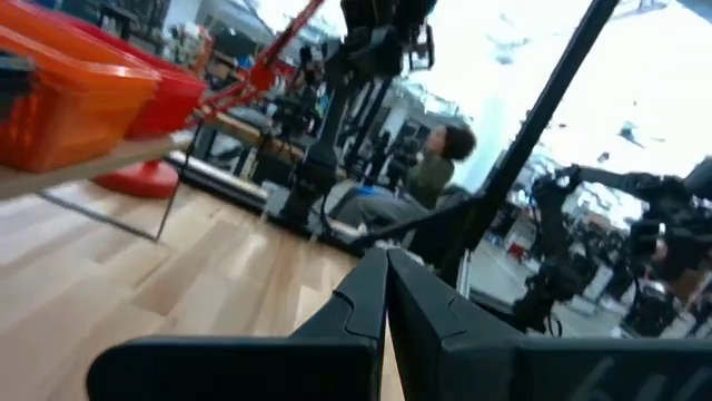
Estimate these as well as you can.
| point [127, 305] or point [475, 324] in front | point [475, 324] |
| point [322, 196] or point [413, 43] in front | point [413, 43] |
| viewer distance to point [272, 66] | 0.637 m |
| point [332, 253] range from camera | 0.724 m |
| lens-to-point [611, 103] distance | 4.199 m |
